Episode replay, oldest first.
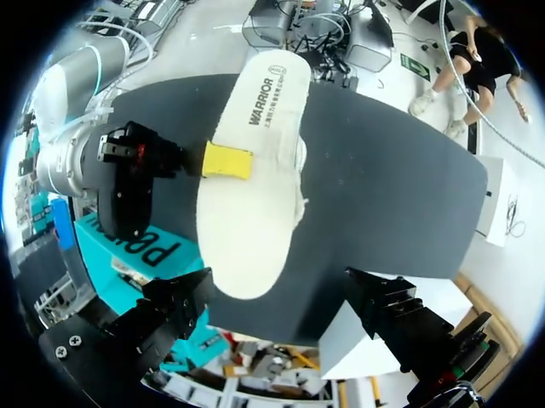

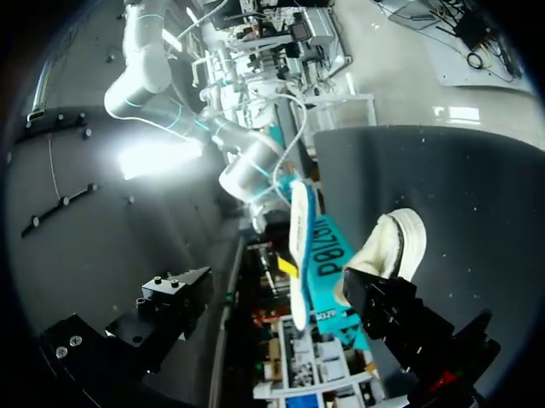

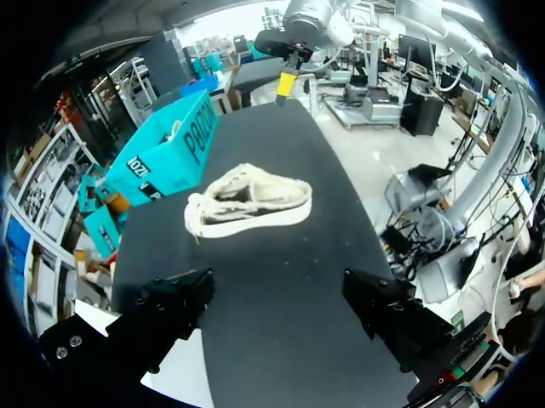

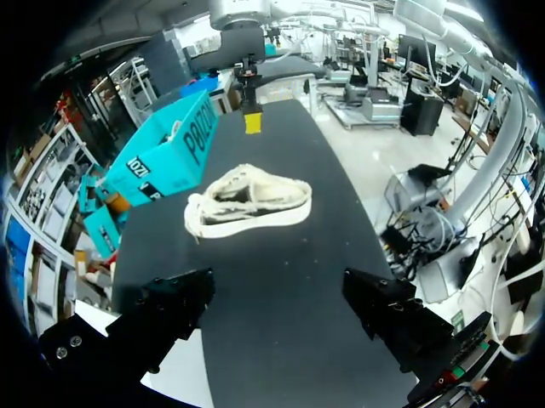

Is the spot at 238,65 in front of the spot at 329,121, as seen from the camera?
yes
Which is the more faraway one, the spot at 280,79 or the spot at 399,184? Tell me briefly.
The spot at 280,79 is the farther one.
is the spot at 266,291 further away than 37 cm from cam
no
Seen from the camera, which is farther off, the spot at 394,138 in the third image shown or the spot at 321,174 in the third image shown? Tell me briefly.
Probably the spot at 394,138 in the third image shown.
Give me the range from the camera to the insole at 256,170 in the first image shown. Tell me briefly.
The insole at 256,170 in the first image shown sits about 14.3 cm away.
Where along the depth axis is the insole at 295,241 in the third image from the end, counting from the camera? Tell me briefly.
Roughly 22.8 cm.
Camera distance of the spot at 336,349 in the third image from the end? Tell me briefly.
It's 170.3 cm away.
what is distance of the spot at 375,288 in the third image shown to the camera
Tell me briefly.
About 6.9 cm.
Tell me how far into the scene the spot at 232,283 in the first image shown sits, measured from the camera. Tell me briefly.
15.0 cm, roughly.
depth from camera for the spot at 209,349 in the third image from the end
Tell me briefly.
The depth is 242.5 cm.
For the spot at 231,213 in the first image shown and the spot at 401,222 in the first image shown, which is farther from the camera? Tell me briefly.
The spot at 401,222 in the first image shown is the farther one.
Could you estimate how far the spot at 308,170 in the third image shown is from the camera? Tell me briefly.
Close to 42.2 cm.
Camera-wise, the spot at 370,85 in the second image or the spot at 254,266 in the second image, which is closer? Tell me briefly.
The spot at 370,85 in the second image, it seems.
